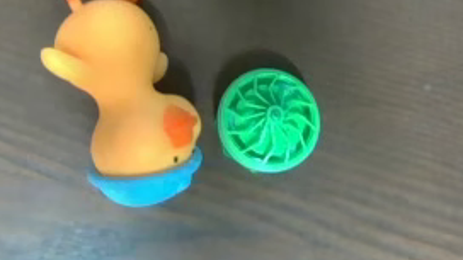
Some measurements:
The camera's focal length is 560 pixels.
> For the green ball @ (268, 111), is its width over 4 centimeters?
Yes
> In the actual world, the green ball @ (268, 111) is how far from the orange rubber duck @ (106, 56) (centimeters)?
Approximately 8.2 centimeters
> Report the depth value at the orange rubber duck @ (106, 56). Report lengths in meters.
Approximately 0.256 meters
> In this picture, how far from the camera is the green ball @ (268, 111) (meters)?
Approximately 0.270 meters
